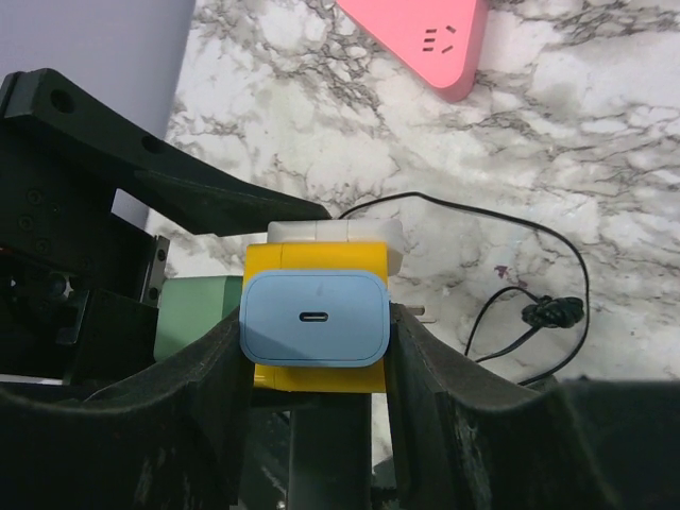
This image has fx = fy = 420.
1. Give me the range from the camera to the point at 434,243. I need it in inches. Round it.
Roughly 13 inches.
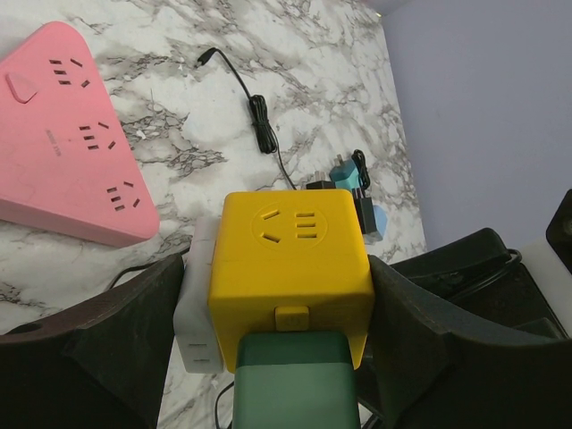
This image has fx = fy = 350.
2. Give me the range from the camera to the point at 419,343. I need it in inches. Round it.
Roughly 3 inches.
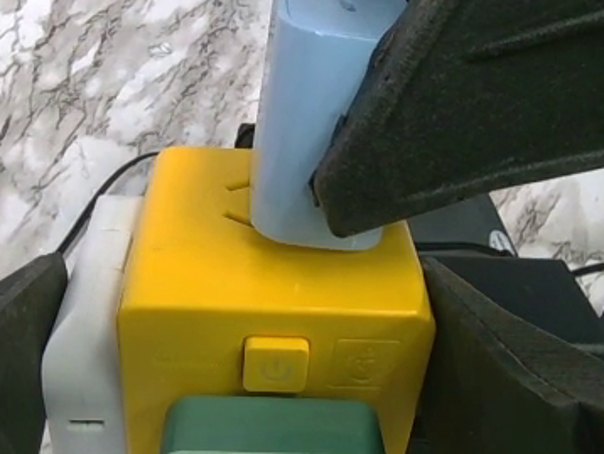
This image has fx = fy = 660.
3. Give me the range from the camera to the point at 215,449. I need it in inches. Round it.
Roughly 5 inches.
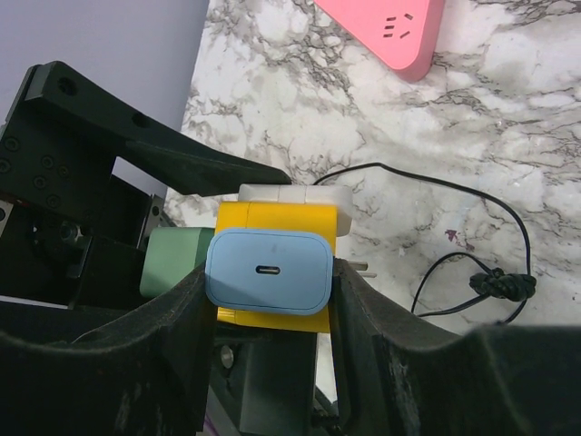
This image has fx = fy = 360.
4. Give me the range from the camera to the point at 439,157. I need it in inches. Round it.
Roughly 11 inches.
